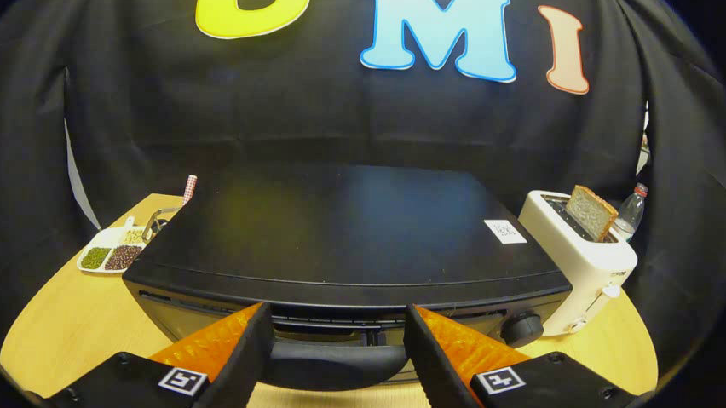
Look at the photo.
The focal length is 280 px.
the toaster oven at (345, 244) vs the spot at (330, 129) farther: The spot at (330, 129)
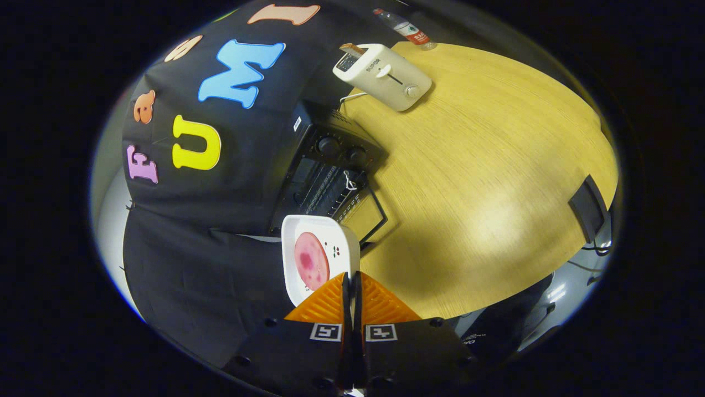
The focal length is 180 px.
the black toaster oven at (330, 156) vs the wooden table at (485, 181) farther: The black toaster oven
